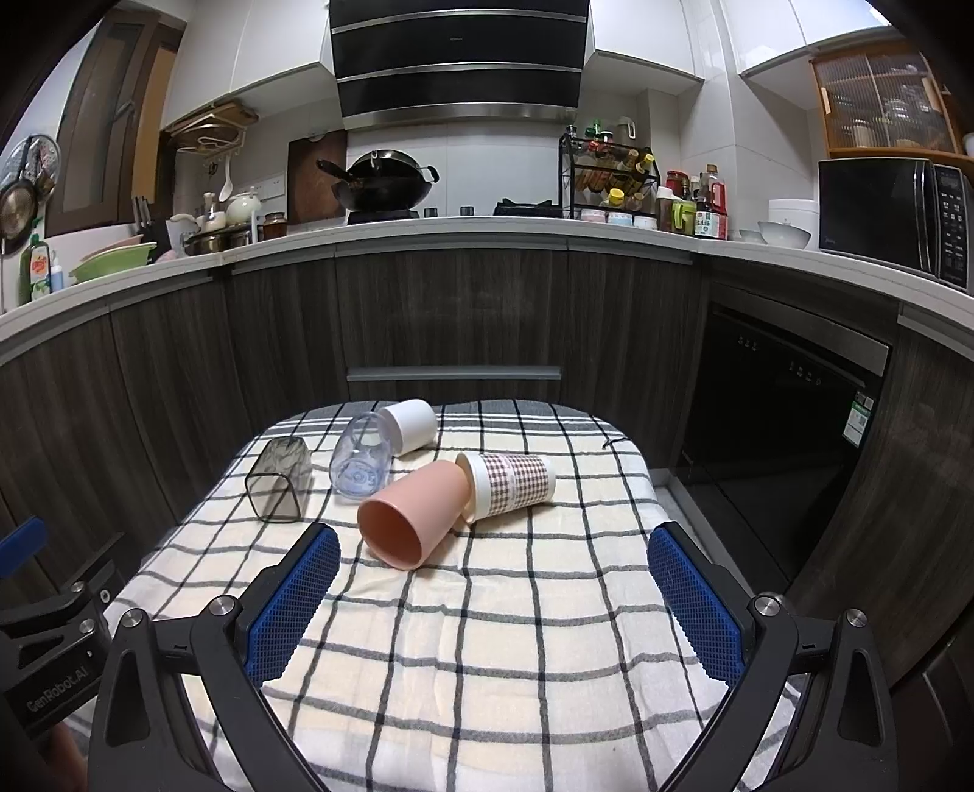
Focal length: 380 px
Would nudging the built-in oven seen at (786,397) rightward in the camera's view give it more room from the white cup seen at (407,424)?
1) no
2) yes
2
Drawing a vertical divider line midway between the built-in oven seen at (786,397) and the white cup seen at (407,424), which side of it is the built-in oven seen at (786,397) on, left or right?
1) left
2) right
2
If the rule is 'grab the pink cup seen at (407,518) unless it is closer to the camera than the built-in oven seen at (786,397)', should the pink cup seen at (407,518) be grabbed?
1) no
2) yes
1
